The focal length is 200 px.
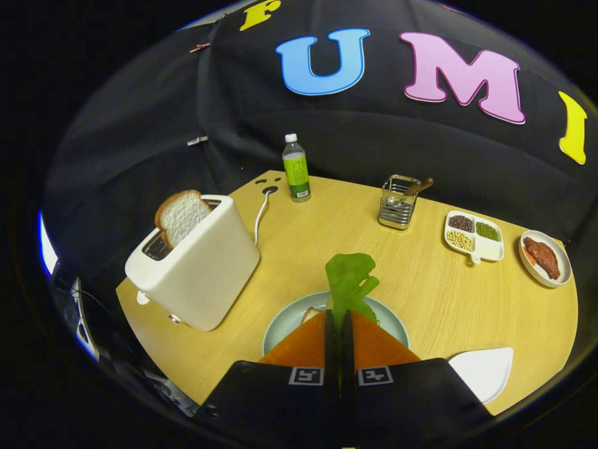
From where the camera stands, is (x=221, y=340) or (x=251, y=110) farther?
(x=251, y=110)

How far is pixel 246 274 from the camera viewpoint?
1.172 feet

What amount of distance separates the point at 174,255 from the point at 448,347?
0.404 meters

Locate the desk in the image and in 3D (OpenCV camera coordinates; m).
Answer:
[436,294], at (0.227, 0.136, 0.269)

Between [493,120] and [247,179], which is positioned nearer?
[493,120]

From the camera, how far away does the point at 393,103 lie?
0.428 metres

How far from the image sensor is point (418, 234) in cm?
40.6

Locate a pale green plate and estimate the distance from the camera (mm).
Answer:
(286, 322), 267 mm

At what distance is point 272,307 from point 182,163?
2.718ft

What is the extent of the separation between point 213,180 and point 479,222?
1.084 metres

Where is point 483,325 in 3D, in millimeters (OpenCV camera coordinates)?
(284, 190, 184)

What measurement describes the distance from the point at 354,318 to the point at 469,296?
291 millimetres

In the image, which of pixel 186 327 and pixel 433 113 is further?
pixel 433 113

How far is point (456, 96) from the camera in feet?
0.993

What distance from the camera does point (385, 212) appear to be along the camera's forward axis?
0.433m

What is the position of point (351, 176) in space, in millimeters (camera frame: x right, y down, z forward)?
(173, -193, 670)

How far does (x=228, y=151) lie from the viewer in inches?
34.98

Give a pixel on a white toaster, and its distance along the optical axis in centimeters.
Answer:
[202,268], 25.9 centimeters

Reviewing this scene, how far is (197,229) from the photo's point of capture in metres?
0.258

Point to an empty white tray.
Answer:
[484,370]

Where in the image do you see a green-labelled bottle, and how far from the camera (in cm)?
(296, 169), 52.1 cm

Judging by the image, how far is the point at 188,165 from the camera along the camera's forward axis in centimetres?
81.0

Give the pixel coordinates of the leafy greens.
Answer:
(349, 282)
